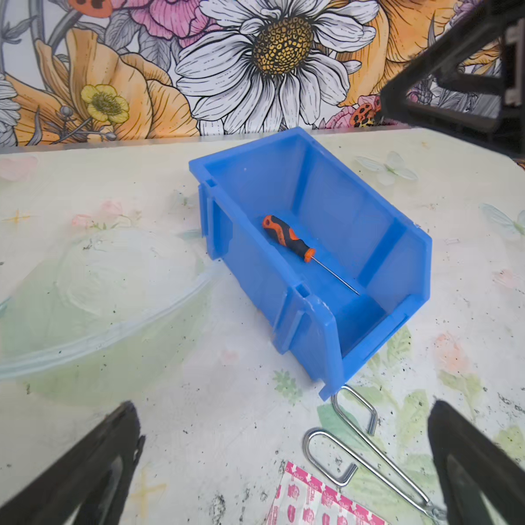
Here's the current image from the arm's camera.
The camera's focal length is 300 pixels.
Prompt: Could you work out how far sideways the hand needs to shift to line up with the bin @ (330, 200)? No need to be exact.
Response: 6 cm right

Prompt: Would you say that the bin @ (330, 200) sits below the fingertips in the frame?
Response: no

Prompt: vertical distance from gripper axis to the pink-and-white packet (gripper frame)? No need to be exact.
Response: 19 cm down

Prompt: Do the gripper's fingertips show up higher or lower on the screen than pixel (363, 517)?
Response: higher

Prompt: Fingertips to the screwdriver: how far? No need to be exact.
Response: 30 cm

